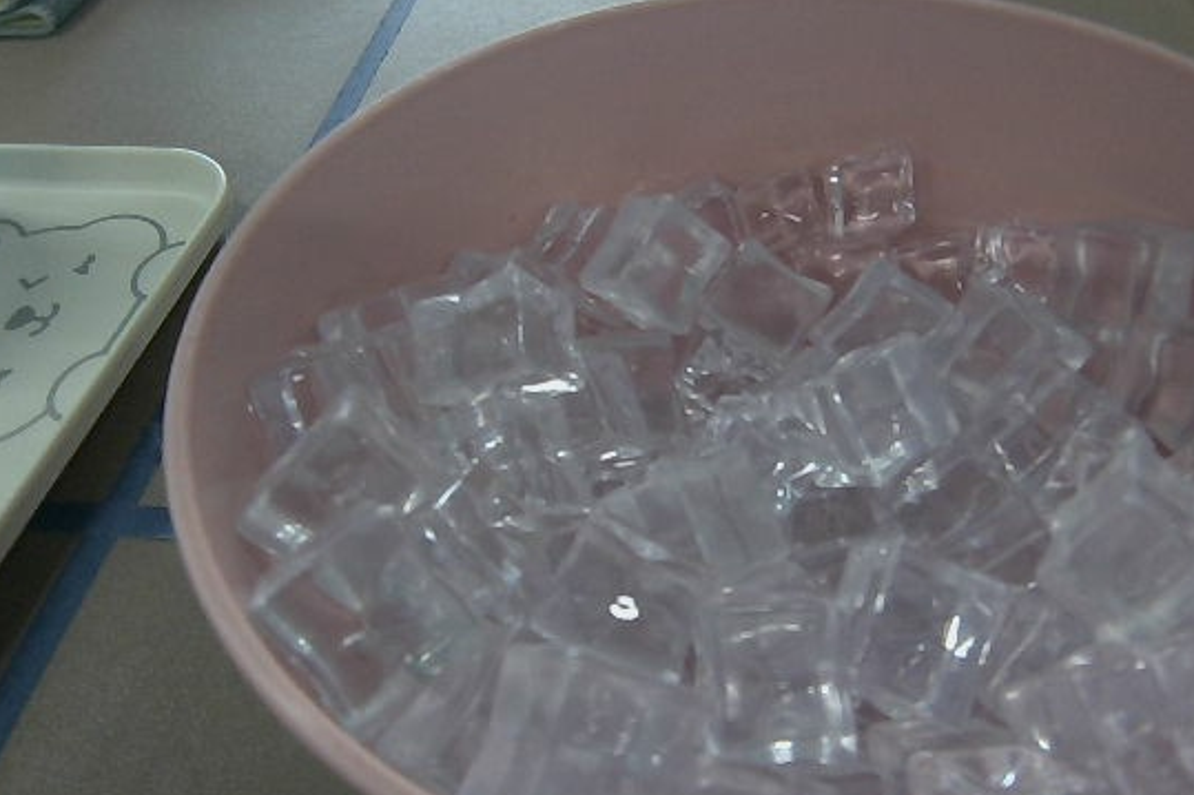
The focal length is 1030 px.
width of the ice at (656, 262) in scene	26mm.
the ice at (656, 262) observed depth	230mm.
